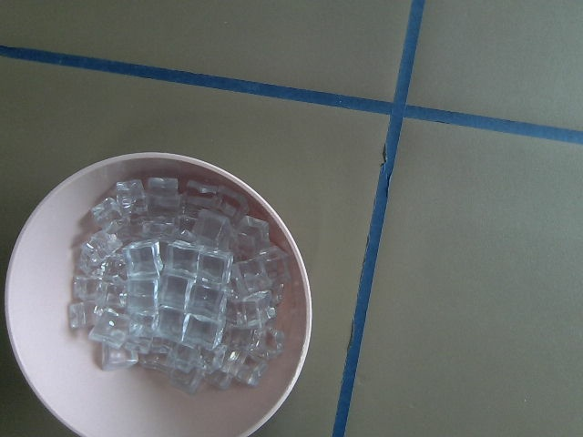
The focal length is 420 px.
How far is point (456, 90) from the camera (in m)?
0.34
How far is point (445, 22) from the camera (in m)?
0.34
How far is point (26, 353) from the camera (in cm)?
28.6
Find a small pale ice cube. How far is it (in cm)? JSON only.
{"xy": [114, 359], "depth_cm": 32.4}
